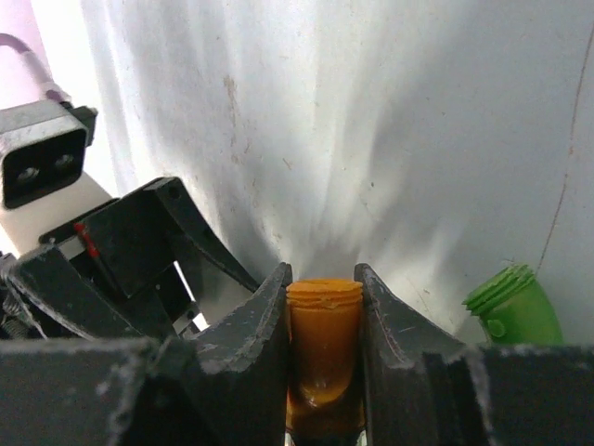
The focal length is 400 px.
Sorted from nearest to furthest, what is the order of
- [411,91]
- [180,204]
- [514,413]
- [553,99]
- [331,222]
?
[514,413] → [553,99] → [411,91] → [331,222] → [180,204]

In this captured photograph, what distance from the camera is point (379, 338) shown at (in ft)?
0.266

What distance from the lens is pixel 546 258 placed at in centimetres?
10.6

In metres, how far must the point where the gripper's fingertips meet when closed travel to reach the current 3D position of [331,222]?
0.036

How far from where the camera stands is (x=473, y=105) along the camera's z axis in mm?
109

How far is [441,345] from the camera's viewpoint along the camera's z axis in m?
0.073

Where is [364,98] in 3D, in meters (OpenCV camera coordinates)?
(0.024, -0.044, 0.141)

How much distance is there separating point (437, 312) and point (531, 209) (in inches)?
2.21

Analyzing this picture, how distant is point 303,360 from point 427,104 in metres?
0.085

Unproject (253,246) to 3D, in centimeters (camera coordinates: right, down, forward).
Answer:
(-2.6, 1.5, 25.1)

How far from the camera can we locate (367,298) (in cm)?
10.8

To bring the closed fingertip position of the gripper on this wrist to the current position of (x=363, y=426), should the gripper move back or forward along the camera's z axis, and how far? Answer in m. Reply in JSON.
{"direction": "back", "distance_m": 0.037}

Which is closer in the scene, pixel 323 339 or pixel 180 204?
pixel 323 339

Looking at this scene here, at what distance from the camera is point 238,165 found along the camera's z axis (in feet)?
0.763

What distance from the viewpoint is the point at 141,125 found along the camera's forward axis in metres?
0.347

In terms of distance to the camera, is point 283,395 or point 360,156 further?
point 360,156

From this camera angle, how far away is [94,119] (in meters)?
0.211

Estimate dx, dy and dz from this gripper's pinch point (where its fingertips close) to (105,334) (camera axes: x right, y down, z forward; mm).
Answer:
(-98, 33, 39)

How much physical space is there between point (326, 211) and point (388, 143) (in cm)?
5.1

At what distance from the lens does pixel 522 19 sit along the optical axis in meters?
0.092

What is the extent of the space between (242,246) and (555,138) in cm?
20.0

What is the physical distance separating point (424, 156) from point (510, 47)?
1.60 inches

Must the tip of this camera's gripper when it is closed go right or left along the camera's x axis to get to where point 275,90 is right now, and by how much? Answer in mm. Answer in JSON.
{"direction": "left", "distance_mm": 20}

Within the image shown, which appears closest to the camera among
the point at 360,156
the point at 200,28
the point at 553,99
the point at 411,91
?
the point at 553,99

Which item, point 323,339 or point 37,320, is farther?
point 37,320

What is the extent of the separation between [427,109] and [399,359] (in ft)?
0.279

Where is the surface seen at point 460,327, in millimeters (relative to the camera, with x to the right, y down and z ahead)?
(59, 37, 139)
